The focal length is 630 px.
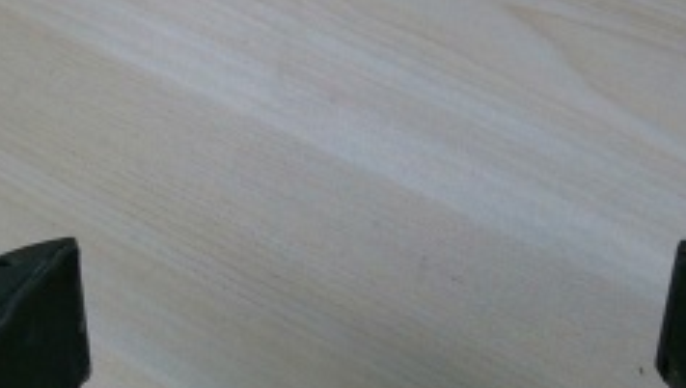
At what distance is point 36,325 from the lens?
7.4cm

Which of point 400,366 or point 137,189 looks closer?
point 400,366

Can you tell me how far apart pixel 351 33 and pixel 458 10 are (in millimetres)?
35

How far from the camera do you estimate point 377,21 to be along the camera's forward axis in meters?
0.21

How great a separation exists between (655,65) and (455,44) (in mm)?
59

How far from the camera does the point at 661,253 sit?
17.2 cm

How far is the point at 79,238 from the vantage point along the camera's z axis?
186 millimetres

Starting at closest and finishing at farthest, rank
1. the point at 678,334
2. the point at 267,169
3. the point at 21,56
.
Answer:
the point at 678,334 → the point at 267,169 → the point at 21,56

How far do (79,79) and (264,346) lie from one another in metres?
0.11

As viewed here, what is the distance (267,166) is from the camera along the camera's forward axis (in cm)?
19.0

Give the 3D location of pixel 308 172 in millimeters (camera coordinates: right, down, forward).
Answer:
(-11, -6, 188)

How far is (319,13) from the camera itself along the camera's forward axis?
0.21 meters

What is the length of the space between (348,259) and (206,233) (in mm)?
43

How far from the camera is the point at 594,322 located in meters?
0.17

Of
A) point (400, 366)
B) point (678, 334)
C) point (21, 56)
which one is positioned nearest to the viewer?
point (678, 334)

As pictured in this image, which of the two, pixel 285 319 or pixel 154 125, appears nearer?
pixel 285 319

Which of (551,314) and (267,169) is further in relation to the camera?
(267,169)

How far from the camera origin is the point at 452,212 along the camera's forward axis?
18.0 cm

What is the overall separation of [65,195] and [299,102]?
0.256 feet

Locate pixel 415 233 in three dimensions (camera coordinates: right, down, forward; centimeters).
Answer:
(2.0, 1.1, 17.9)

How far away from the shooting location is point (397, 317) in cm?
17.0

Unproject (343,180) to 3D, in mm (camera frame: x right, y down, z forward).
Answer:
(0, -4, 186)
